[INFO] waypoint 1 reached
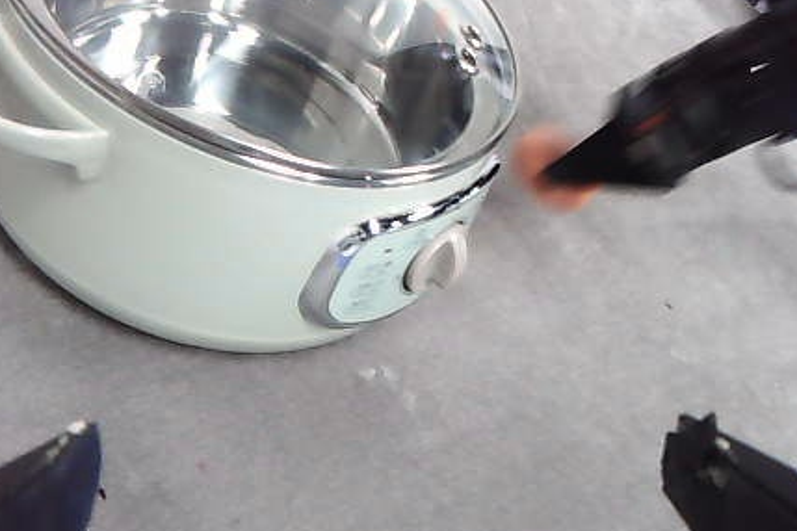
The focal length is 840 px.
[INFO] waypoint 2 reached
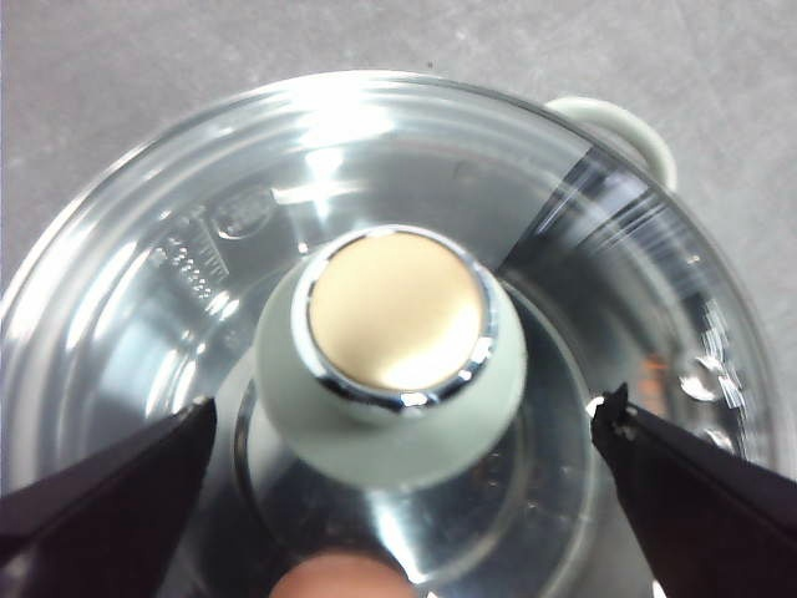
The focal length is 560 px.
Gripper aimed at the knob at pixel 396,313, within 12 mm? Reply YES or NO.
NO.
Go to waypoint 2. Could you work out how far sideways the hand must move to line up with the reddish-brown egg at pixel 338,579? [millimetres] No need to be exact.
Around 25 mm left.
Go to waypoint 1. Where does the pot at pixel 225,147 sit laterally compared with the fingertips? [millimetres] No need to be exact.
Roughly 58 mm left.
